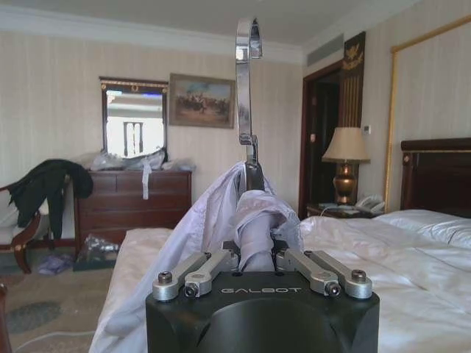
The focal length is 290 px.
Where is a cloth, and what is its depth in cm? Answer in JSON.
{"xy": [45, 182], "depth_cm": 248.8}
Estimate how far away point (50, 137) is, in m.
3.171
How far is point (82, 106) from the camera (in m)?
3.238
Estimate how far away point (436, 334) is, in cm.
75.2
